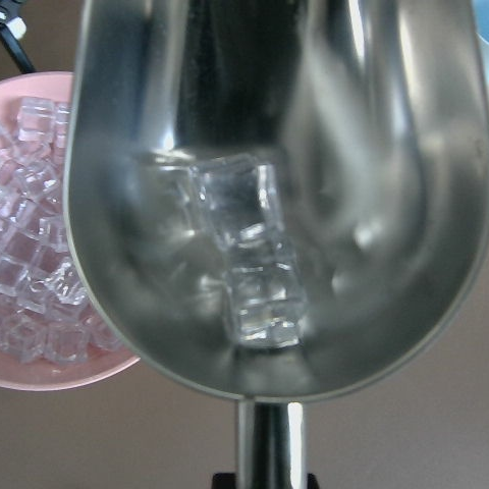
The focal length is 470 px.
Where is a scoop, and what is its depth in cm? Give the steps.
Pixel: (355, 97)
Edge pixels: (71, 243), (485, 243)
Size in the image = 485 − 71 = 414 px
Actual size ≈ 12.1 cm
Distance = focal length × actual size / size in the image = 470 × 12.1 / 414 = 13.7 cm
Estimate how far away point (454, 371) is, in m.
0.383
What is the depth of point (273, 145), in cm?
14.1
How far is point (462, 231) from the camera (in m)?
0.140
